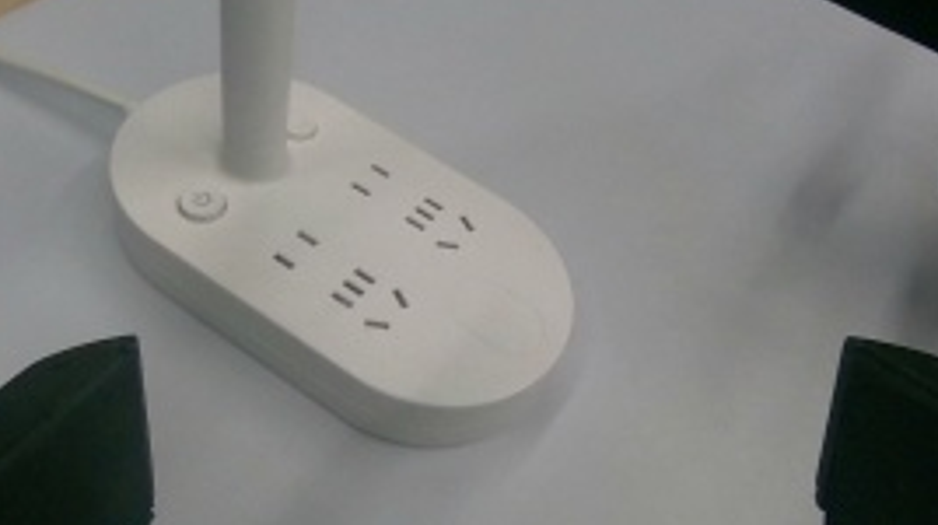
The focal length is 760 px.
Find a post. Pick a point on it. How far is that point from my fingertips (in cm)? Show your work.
Where the fingertips would meet: pixel (477, 369), depth ≈ 11.4 cm
Post: pixel (260, 33), depth ≈ 22.1 cm
Ahead = object depth - fingertip depth = 22.1 - 11.4 = 10.7 cm
Right of the fingertips ≈ -5.4 cm
Down from the fingertips ≈ -9.1 cm
Straight-line distance = sqrt(ahead^2 + right^2 + down^2) = sqrt(10.7^2 + (-5.4)^2 + (-9.1)^2) = 15.0 cm
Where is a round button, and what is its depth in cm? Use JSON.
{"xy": [197, 204], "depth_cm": 25.8}
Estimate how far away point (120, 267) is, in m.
0.28
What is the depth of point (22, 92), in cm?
31.5
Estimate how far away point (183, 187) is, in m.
0.26
